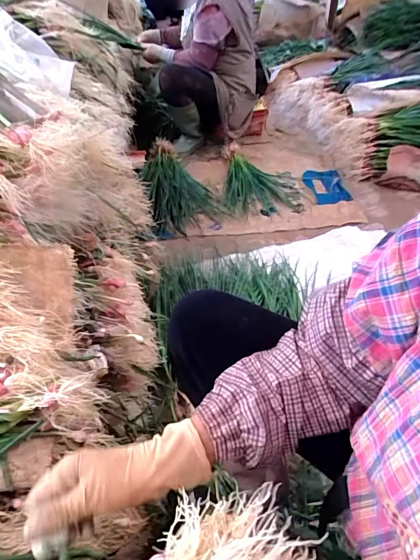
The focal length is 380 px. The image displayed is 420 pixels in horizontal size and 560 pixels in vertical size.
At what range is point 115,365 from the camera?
689 millimetres

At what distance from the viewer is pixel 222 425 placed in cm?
38.2

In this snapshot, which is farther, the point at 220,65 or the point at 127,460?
the point at 220,65

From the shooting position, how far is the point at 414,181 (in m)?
1.490

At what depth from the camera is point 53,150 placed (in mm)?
570

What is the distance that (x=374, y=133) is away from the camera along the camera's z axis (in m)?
1.556

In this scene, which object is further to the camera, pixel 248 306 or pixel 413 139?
pixel 413 139

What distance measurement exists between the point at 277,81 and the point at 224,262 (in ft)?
4.448

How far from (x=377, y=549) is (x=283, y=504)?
328 millimetres

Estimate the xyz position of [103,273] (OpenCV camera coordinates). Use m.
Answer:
(-0.202, -0.013, 0.714)

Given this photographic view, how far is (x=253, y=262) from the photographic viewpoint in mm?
1223

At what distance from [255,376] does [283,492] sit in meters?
0.351

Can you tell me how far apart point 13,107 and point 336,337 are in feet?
2.242

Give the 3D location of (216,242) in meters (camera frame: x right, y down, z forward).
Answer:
(0.022, -0.133, 1.346)

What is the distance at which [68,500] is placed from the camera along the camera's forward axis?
33.2 cm

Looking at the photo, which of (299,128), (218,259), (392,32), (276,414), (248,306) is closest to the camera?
(276,414)

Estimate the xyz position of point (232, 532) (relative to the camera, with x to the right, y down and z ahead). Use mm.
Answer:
(17, 192, 288)

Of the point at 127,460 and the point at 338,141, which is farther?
the point at 338,141

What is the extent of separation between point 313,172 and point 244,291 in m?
0.795

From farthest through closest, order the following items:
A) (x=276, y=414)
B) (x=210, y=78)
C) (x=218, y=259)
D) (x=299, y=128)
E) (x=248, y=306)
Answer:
(x=299, y=128), (x=210, y=78), (x=218, y=259), (x=248, y=306), (x=276, y=414)

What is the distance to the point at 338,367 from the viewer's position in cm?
39.5

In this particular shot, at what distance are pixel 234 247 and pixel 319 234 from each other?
1.014 ft

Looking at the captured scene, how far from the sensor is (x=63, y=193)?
0.583 m
